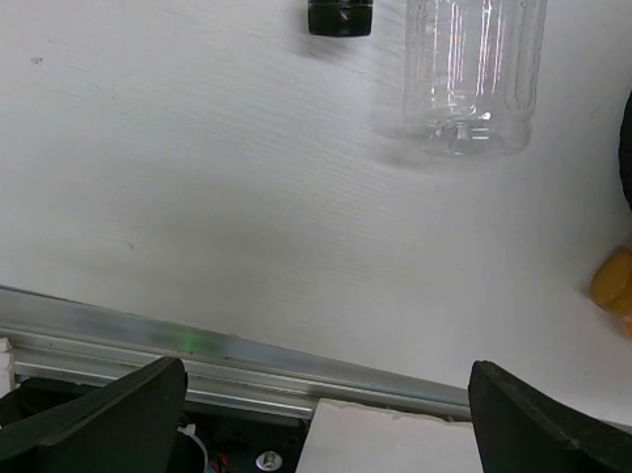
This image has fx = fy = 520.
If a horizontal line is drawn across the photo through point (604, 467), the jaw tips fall above it.
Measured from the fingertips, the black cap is 0.169 metres away.
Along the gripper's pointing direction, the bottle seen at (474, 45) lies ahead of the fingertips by 0.173 metres.
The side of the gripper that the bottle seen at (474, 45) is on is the right.
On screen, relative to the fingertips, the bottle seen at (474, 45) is higher.
